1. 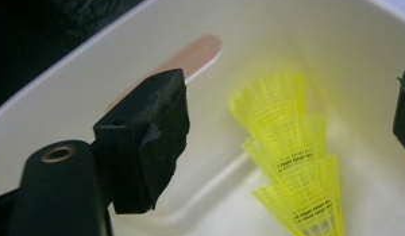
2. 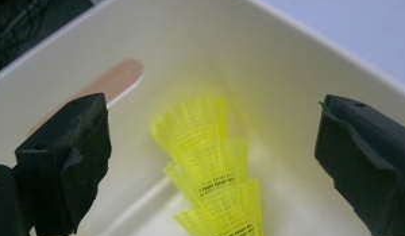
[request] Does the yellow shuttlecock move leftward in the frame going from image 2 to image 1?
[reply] No
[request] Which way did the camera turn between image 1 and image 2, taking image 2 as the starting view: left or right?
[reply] Left
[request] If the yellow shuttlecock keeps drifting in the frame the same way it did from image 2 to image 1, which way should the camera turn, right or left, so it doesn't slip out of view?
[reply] Right
